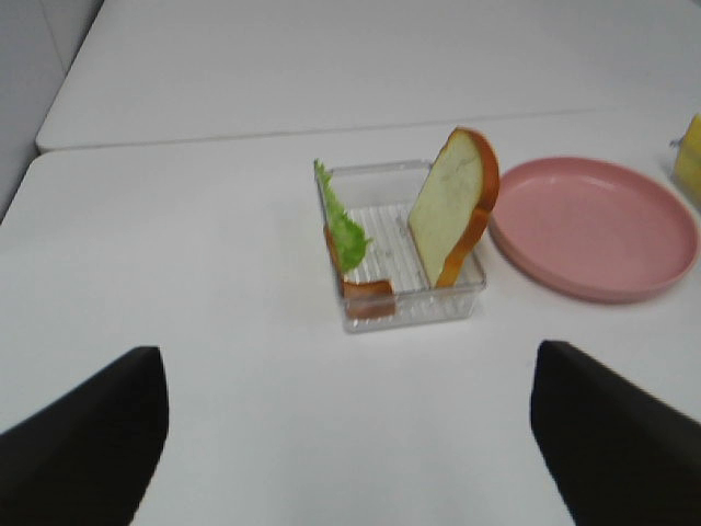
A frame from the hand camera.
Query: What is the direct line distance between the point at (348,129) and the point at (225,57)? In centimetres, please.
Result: 29.9
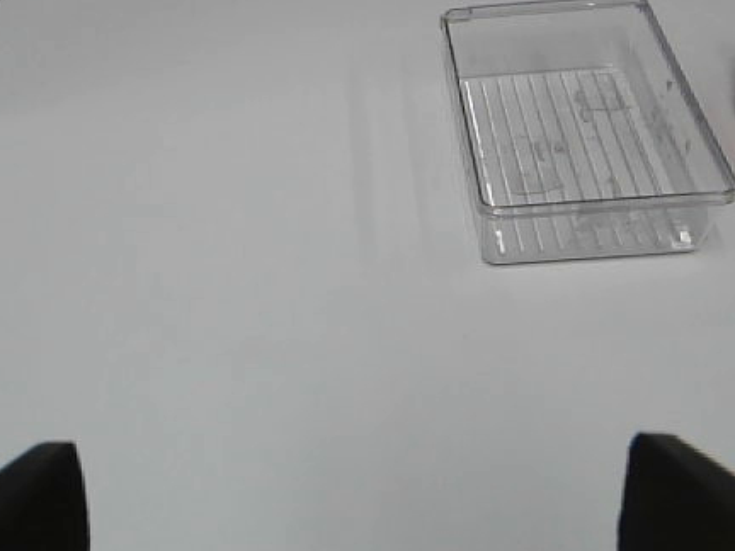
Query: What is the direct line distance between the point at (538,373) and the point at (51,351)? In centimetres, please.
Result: 25.4
